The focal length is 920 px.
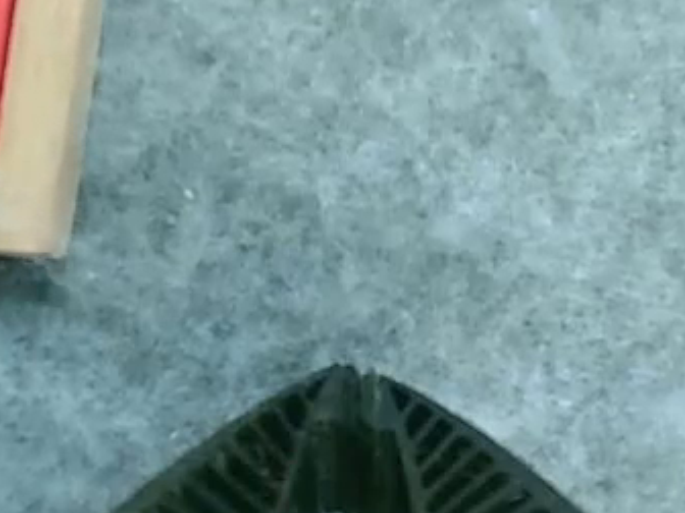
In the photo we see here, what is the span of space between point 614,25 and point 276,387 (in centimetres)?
7.6

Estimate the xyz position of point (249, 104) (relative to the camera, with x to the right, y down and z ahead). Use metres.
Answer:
(-0.014, -0.023, 0.138)

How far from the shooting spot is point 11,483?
0.435ft

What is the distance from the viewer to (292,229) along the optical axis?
0.447 feet

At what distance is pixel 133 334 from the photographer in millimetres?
135

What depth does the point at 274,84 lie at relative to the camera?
139 mm

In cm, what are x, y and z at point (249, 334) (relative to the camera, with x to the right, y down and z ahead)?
(-1.3, 1.1, 13.5)

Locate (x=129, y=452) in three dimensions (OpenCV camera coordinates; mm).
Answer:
(-30, 27, 133)

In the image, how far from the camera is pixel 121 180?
0.450ft

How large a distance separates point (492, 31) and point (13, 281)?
0.08 m

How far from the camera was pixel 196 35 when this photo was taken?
0.458 ft

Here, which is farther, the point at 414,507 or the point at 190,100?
the point at 190,100

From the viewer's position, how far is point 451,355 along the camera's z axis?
0.14 metres

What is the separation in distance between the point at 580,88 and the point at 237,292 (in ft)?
0.20

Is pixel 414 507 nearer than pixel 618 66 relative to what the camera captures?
Yes

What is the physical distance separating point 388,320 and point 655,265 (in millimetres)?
42

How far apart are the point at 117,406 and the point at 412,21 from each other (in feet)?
0.23

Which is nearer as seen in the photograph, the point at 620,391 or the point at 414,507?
the point at 414,507

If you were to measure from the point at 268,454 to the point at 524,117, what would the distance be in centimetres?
6.5

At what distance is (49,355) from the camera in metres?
0.13

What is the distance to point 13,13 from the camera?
0.13 metres
